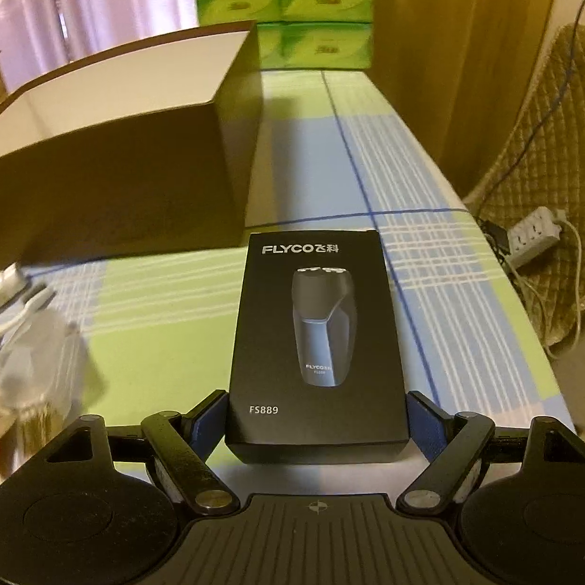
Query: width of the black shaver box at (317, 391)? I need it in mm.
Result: approximately 71 millimeters
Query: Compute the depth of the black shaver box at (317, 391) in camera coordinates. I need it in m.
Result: approximately 0.140 meters
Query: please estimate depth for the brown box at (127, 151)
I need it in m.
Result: approximately 0.176 meters
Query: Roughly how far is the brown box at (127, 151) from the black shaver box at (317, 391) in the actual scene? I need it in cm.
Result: approximately 17.6 centimeters
